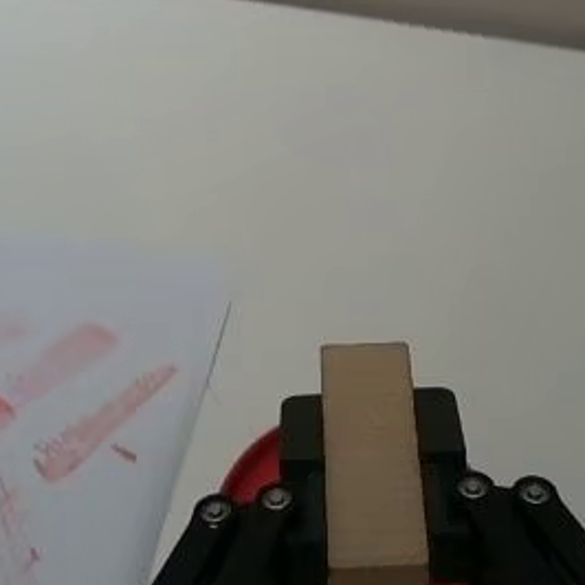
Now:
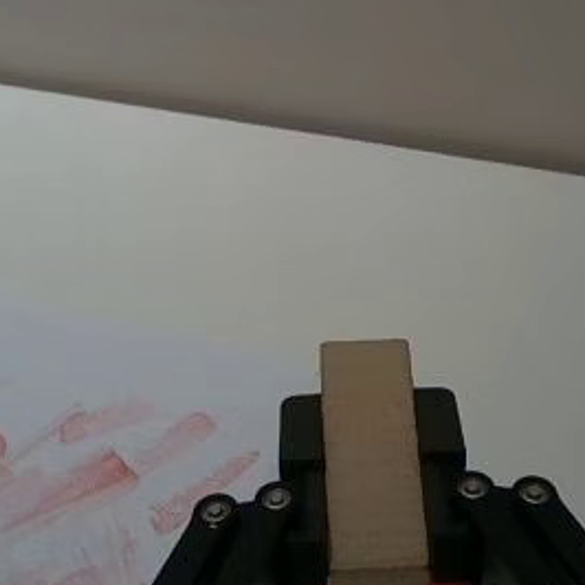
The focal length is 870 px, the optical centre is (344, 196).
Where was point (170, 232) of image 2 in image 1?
[43, 110]
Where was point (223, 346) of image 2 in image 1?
[120, 244]
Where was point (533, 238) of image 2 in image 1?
[493, 111]
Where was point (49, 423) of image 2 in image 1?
out of view
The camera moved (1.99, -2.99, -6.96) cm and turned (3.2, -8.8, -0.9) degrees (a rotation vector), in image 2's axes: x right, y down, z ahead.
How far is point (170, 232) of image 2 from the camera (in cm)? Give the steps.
Match in image 1: (43, 110)
Lens distortion: small
With the camera's turn undone = (43, 110) rotated by (-3.2, 8.8, 0.9) degrees = (188, 158)
Disparity in y = 158 − 232 = -74 px
Pixels from centre = 158 − 196 = -38 px
Depth = (focal length × move down − pixels from centre × move ahead) ÷ disparity = (870 × (-2.99) − (-38) × (-6.96)) ÷ (-74) = (-2601.3 − 264.48) ÷ (-74) = -2865.78 ÷ (-74) = 38.7 cm
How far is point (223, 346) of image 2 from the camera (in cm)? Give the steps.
Match in image 1: (120, 244)
Lens distortion: small
With the camera's turn undone = (120, 244) rotated by (-3.2, 8.8, 0.9) degrees = (256, 289)
Disparity in y = 289 − 346 = -57 px
Pixels from centre = 289 − 196 = 93 px
Depth = (focal length × move down − pixels from centre × move ahead) ÷ disparity = (870 × (-2.99) − 93 × (-6.96)) ÷ (-57) = (-2601.3 − (-647.28)) ÷ (-57) = -1954.02 ÷ (-57) = 34.3 cm
